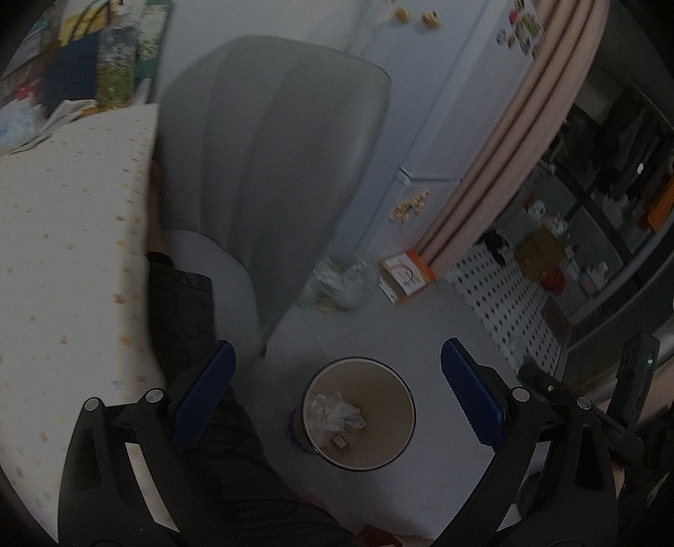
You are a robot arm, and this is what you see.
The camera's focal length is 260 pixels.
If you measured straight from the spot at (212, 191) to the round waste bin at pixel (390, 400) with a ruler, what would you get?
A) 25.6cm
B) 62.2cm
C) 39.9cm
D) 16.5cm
B)
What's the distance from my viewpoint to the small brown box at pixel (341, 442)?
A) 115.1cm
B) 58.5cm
B)
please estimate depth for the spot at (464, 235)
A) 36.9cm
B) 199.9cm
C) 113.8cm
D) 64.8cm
C)
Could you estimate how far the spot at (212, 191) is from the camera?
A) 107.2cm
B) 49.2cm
B)
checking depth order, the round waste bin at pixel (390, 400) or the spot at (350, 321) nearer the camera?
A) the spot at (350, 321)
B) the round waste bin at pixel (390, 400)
B)
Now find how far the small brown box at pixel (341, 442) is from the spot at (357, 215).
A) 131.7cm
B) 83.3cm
B)
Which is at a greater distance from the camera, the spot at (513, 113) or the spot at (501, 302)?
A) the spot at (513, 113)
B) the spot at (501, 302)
B)
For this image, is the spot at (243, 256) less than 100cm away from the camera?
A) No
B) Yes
B)
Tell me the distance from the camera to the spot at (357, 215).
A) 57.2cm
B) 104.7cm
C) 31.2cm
B)
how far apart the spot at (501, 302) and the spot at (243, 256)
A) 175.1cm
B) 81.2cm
A)
